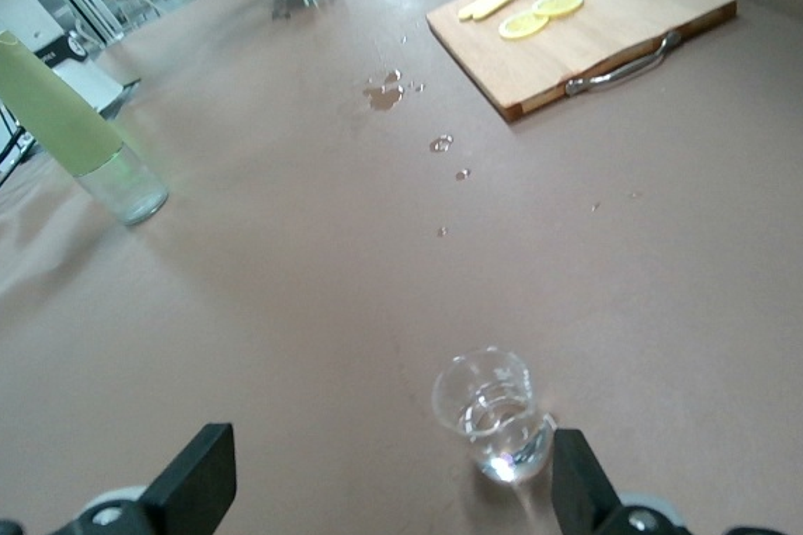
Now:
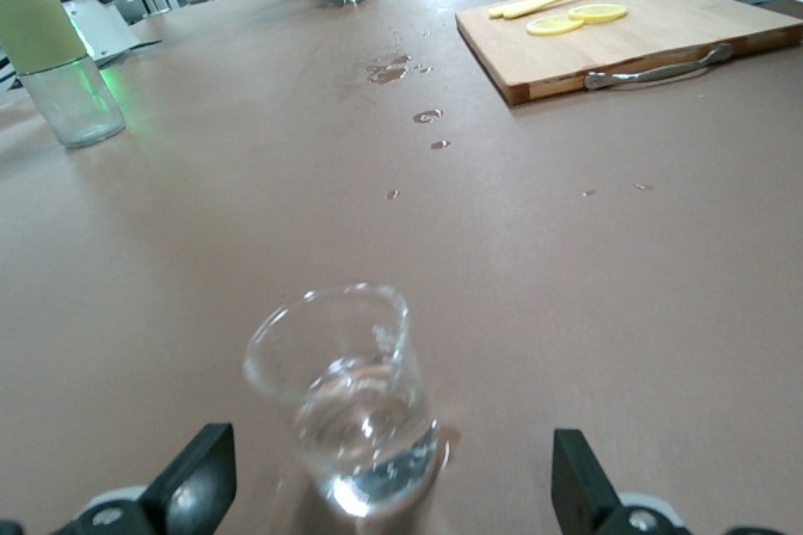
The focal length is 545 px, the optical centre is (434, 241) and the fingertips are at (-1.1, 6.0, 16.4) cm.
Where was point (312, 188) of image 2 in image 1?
[372, 235]
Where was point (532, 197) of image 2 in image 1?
[552, 217]
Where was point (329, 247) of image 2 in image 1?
[411, 291]
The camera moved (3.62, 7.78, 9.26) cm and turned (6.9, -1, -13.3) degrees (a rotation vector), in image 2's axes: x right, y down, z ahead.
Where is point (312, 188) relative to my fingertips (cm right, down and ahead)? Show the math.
In image 1: (372, 235)
Lens distortion: small
With the camera's turn undone = (372, 235) rotated by (-6.9, 1, 13.3) degrees = (377, 287)
Disparity in y = 287 − 188 = 99 px
Pixels from centre = 287 − 241 = 46 px
Depth = (focal length × move down − pixels from centre × move ahead) ÷ disparity = (545 × 7.78 − 46 × 9.26) ÷ 99 = (4240.1 − 425.96) ÷ 99 = 3814.14 ÷ 99 = 38.5 cm
Right of the camera = (x − centre x) × depth ÷ focal length = (312 − 434) × 38.5 ÷ 545 = -8.6 cm
Down from the camera = (y − centre y) × depth ÷ focal length = (188 − 241) × 38.5 ÷ 545 = -3.7 cm
Offset = (right, down, depth) − fingertips = (-8.6, -3.7, 38.5) − (-1.1, 6.0, 16.4) = (-7.5, -9.7, 22.1) cm
Would the fingertips close on that exact spot? no
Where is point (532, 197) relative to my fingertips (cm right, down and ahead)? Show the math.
In image 1: (552, 217)
Lens distortion: small
With the camera's turn undone = (552, 217) rotated by (-6.9, 1, 13.3) degrees = (557, 311)
Disparity in y = 311 − 197 = 114 px
Pixels from centre = 311 − 241 = 70 px
Depth = (focal length × move down − pixels from centre × move ahead) ÷ disparity = (545 × 7.78 − 70 × 9.26) ÷ 114 = (4240.1 − 648.2) ÷ 114 = 3591.9 ÷ 114 = 31.5 cm
Right of the camera = (x − centre x) × depth ÷ focal length = (532 − 434) × 31.5 ÷ 545 = 5.7 cm
Down from the camera = (y − centre y) × depth ÷ focal length = (197 − 241) × 31.5 ÷ 545 = -2.5 cm
Offset = (right, down, depth) − fingertips = (5.7, -2.5, 31.5) − (-1.1, 6.0, 16.4) = (6.8, -8.5, 15.1) cm
Would the fingertips close on that exact spot? no
